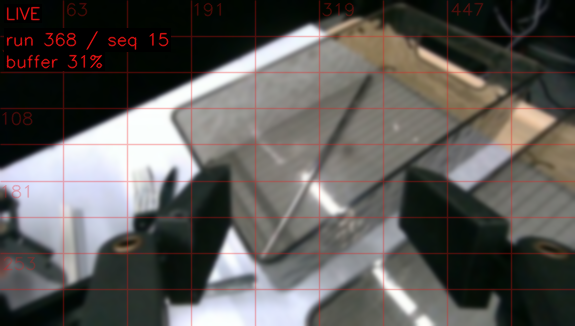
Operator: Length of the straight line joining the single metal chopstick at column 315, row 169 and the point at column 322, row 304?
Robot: 0.149 m.
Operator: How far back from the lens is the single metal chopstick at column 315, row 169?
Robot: 0.280 m.
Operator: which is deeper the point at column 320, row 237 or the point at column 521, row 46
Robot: The point at column 521, row 46.
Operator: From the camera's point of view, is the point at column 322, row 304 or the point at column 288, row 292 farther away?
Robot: The point at column 288, row 292.
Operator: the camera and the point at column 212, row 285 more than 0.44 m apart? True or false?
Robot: False.
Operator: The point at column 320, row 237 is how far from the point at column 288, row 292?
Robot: 0.073 m.
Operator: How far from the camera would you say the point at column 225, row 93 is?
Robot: 0.258 m.
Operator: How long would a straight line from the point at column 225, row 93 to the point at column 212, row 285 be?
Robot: 0.159 m.
